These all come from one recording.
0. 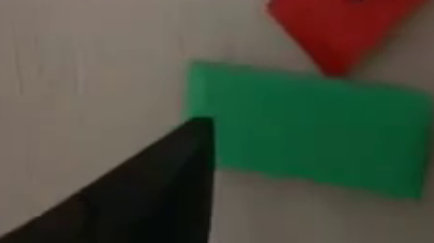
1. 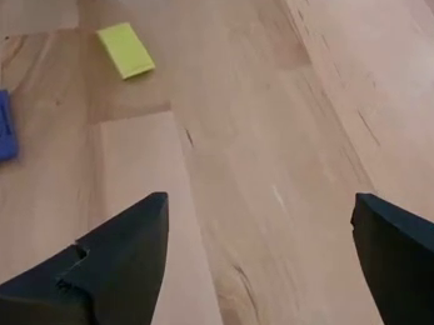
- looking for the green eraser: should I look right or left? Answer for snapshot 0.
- right
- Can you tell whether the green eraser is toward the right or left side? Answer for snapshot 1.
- left
